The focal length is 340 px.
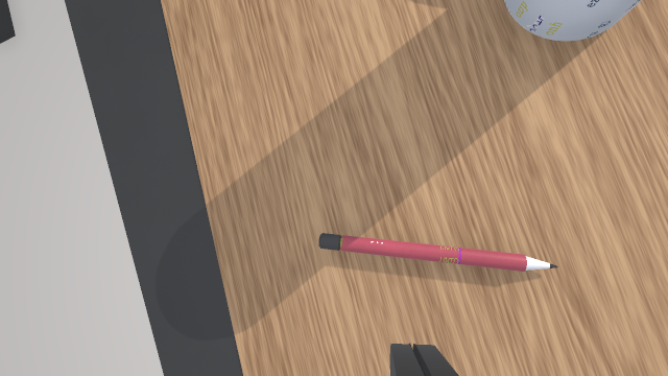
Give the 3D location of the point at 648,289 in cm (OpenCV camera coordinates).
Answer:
(15.3, 5.0, 16.5)

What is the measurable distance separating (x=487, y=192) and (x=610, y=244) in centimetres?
6.3

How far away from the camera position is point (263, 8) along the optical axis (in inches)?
8.51

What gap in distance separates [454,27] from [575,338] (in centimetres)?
17.6

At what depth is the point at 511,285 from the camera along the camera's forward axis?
0.574 ft

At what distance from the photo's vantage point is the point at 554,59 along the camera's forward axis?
0.184 metres

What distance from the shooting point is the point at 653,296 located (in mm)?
164

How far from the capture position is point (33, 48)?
4.578 feet

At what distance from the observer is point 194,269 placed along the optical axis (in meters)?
0.206

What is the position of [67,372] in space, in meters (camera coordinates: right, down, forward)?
(-0.955, 0.660, 1.213)

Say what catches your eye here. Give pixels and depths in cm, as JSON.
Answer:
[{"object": "pen", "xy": [432, 253], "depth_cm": 17.5}]

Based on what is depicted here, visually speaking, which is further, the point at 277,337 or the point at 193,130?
the point at 193,130

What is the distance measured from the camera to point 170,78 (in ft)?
0.731

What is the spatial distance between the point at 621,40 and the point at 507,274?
137mm

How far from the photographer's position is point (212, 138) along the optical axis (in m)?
0.212

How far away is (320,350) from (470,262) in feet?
0.307

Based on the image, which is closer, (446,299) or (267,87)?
(446,299)

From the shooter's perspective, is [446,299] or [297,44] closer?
[446,299]
